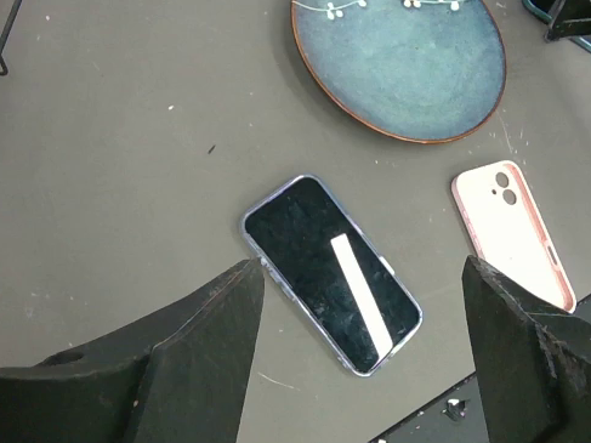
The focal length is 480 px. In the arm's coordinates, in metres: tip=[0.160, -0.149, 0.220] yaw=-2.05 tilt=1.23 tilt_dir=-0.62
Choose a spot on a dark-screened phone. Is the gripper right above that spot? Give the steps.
Dark-screened phone: at (331, 273)
Going straight down, the gripper lands at: (258, 328)
Gap right in the image ~ 0.050 m
Gap up in the image ~ 0.041 m
Image right, in the arm's axes = (cos(yaw), sin(yaw)) = (cos(-2.05), sin(-2.05)) = (-0.461, -0.887)
Image up, in the arm's axes = (-sin(yaw), cos(yaw)) = (0.887, -0.461)
Move = gap right * image right + gap up * image up = 0.050 * (-0.461, -0.887) + 0.041 * (0.887, -0.461) = (0.013, -0.063) m
Goal = tip + move = (0.160, -0.149) + (0.013, -0.063) = (0.173, -0.212) m
Distance to move = sqrt(0.013**2 + (-0.063)**2) = 0.064 m
Lined up (within 0.02 m)? 0.064 >= 0.02, so no
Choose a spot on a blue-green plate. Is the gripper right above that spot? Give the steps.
Blue-green plate: at (398, 37)
Going straight down, the gripper lands at: (258, 328)
Gap right in the image ~ 0.109 m
Gap up in the image ~ 0.266 m
Image right, in the arm's axes = (cos(yaw), sin(yaw)) = (cos(-2.05), sin(-2.05)) = (-0.461, -0.887)
Image up, in the arm's axes = (-sin(yaw), cos(yaw)) = (0.887, -0.461)
Move = gap right * image right + gap up * image up = 0.109 * (-0.461, -0.887) + 0.266 * (0.887, -0.461) = (0.186, -0.219) m
Goal = tip + move = (0.160, -0.149) + (0.186, -0.219) = (0.346, -0.368) m
Distance to move = sqrt(0.186**2 + (-0.219)**2) = 0.287 m
Lined up (within 0.02 m)? 0.287 >= 0.02, so no
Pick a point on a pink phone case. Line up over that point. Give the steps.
Pink phone case: at (512, 233)
Going straight down, the gripper lands at: (258, 328)
Gap right in the image ~ 0.225 m
Gap up in the image ~ 0.092 m
Image right, in the arm's axes = (cos(yaw), sin(yaw)) = (cos(-2.05), sin(-2.05)) = (-0.461, -0.887)
Image up, in the arm's axes = (-sin(yaw), cos(yaw)) = (0.887, -0.461)
Move = gap right * image right + gap up * image up = 0.225 * (-0.461, -0.887) + 0.092 * (0.887, -0.461) = (-0.022, -0.242) m
Goal = tip + move = (0.160, -0.149) + (-0.022, -0.242) = (0.138, -0.391) m
Distance to move = sqrt((-0.022)**2 + (-0.242)**2) = 0.243 m
Already lined up (within 0.02 m)? 0.243 >= 0.02, so no
